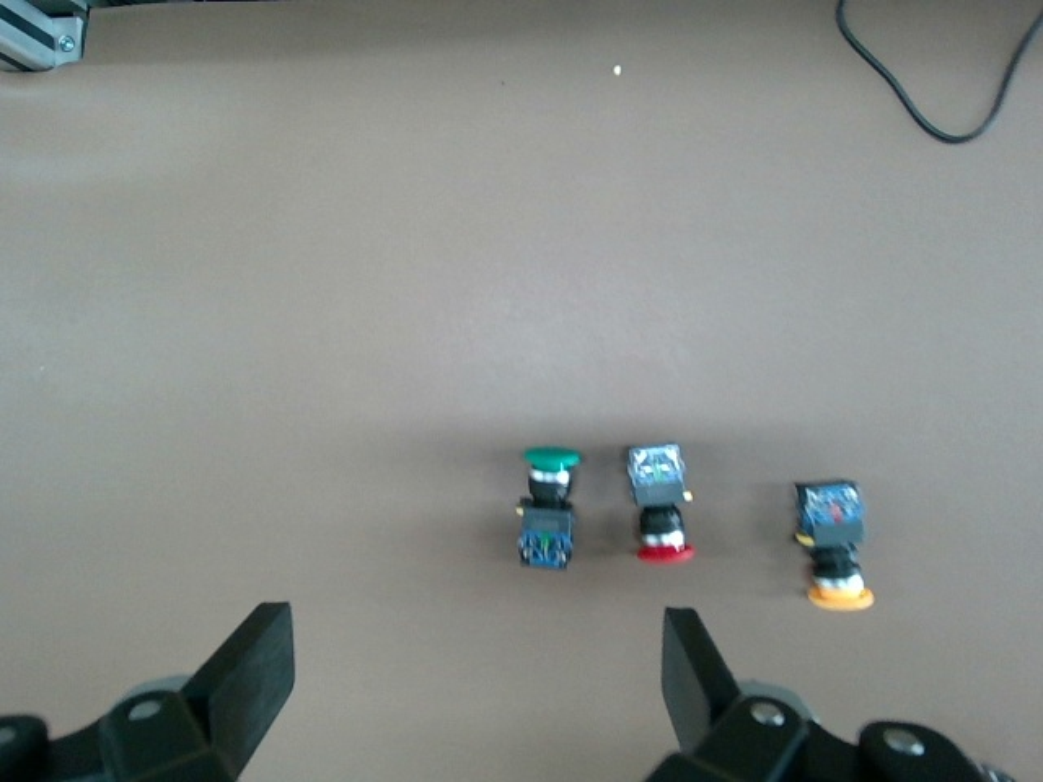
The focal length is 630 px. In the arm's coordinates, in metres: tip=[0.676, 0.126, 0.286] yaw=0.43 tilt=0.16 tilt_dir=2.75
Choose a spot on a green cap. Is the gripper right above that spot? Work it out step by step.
Green cap: at (548, 456)
Where the gripper would land: (549, 484)
Gap right in the image ≈ 0.000 m
Gap up in the image ≈ 0.019 m
Image right, in the arm's axes = (cos(yaw), sin(yaw)) = (cos(0.43), sin(0.43)) = (0.909, 0.417)
Image up, in the arm's axes = (-sin(yaw), cos(yaw)) = (-0.417, 0.909)
Move = gap right * image right + gap up * image up = 0.000 * (0.909, 0.417) + 0.019 * (-0.417, 0.909) = (-0.008, 0.017) m
New position = tip + move = (0.676, 0.126) + (-0.008, 0.017) = (0.668, 0.143) m
Length of the move = sqrt((-0.008)^2 + 0.017^2) = 0.019 m
Lined up (within 0.02 m)? 0.019 < 0.02, so yes
